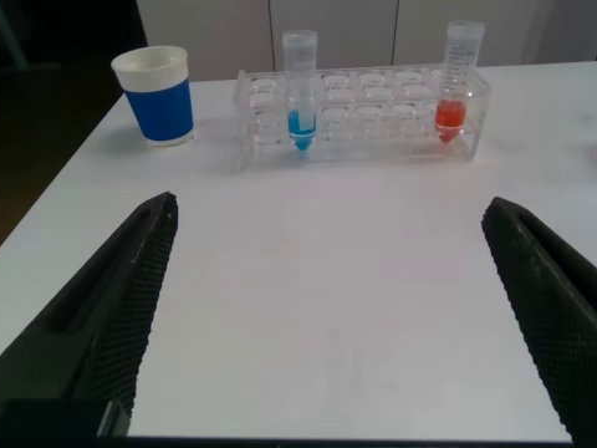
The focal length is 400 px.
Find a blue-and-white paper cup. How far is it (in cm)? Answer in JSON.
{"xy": [152, 70], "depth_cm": 39.5}
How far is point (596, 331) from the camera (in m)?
0.074
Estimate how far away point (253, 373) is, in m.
0.244
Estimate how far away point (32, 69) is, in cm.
290.2
